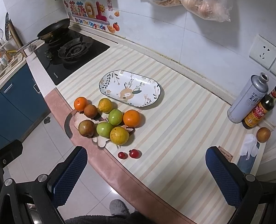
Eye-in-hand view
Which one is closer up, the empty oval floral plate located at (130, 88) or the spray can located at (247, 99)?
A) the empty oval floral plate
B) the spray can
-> B) the spray can
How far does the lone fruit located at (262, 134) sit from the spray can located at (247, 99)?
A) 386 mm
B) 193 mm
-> B) 193 mm
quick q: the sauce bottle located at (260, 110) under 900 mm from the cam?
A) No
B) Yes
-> B) Yes
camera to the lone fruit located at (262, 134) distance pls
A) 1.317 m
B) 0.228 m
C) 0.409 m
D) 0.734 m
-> C) 0.409 m
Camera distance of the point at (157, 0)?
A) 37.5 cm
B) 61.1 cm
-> A) 37.5 cm
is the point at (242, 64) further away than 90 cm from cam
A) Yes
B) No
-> B) No
